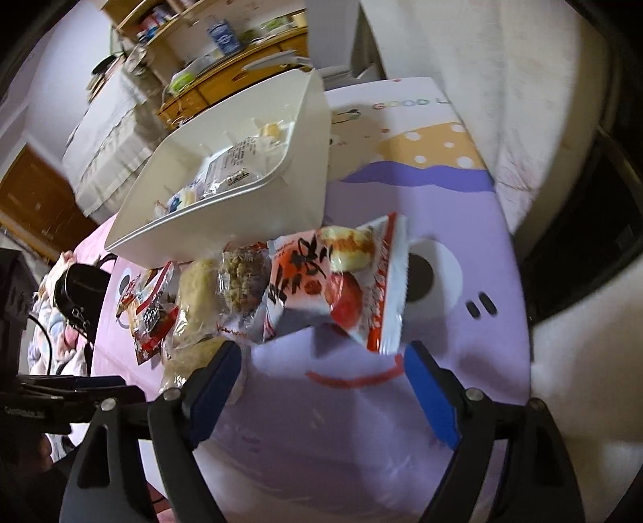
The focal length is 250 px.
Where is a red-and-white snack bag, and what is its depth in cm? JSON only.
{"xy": [345, 274], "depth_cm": 13.3}
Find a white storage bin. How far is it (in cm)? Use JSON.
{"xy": [280, 204], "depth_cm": 16.6}
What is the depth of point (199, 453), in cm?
17.2
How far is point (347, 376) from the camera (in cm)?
16.3
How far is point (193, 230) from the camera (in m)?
0.198
